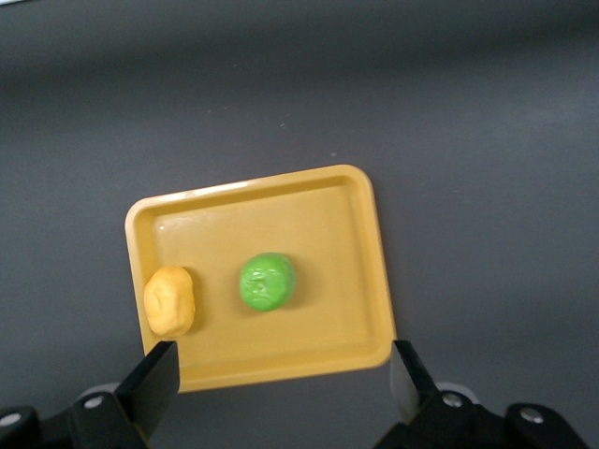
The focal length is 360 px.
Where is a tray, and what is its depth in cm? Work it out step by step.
Pixel: (311, 215)
Opposite edges: (243, 181), (275, 379)
Size in the image = √((275 - 243)² + (379 - 181)²) = 201 px
Actual size ≈ 25.7 cm
Distance from the camera = focal length × actual size / size in the image = 360 × 25.7 / 201 = 46.0 cm
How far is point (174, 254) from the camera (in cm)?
49.4
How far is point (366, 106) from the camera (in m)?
0.486
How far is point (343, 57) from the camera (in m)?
0.487
